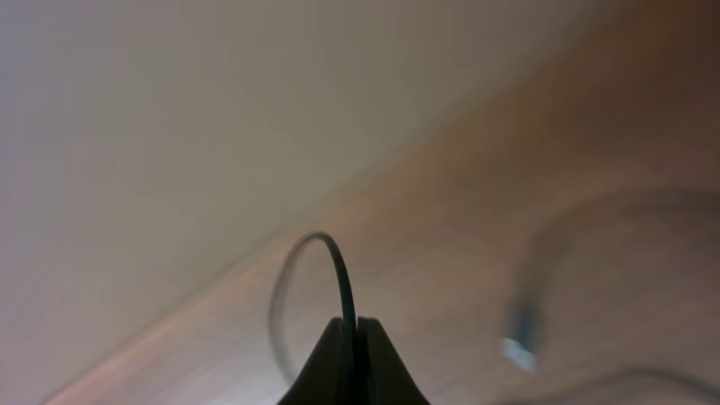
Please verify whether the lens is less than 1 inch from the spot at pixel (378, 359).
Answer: No.
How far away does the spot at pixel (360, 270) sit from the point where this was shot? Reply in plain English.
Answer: The depth is 15.3 inches.
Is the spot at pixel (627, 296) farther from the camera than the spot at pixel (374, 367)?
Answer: Yes.
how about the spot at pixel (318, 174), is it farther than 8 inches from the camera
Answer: Yes.
